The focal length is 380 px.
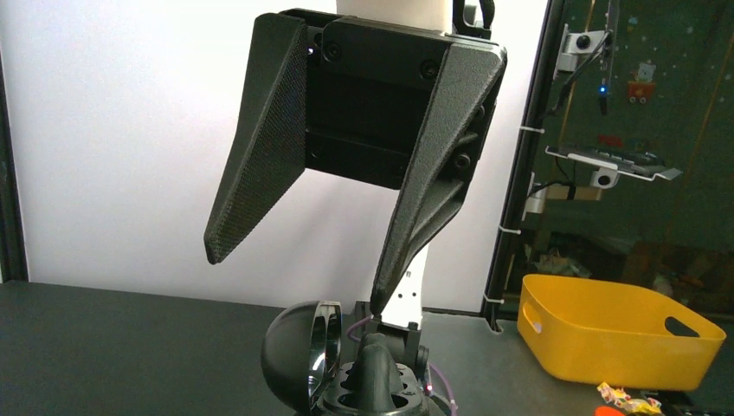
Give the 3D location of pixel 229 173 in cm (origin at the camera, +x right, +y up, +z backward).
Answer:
(-4.7, 1.2, -12.6)

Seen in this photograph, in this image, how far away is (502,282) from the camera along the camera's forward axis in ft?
2.649

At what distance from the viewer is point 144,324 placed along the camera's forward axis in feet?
2.183

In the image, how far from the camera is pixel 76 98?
2.305ft

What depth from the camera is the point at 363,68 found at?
154 mm

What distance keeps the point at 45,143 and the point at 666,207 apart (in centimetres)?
319.7

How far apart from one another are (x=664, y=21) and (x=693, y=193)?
113.1cm

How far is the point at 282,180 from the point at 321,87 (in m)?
0.045

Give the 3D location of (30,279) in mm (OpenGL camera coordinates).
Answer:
(-723, -146, -793)

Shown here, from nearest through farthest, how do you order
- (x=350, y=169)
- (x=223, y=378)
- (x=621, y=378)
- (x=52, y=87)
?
(x=350, y=169) → (x=223, y=378) → (x=621, y=378) → (x=52, y=87)

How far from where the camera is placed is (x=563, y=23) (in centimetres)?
66.9

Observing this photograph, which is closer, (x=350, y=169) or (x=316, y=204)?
(x=350, y=169)

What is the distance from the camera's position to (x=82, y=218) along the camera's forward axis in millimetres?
760

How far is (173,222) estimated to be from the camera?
761mm

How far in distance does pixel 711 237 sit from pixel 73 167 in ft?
11.477

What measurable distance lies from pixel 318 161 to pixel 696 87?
3.052m

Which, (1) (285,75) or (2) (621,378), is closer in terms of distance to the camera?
(1) (285,75)

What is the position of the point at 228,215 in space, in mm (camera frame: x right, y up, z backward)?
(-47, -1, -124)

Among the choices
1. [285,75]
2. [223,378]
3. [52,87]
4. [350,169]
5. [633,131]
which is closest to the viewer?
[285,75]

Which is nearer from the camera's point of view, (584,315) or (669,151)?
(584,315)

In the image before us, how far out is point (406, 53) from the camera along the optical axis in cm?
14.7

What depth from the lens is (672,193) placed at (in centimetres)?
249.8

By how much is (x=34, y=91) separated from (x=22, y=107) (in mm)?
41
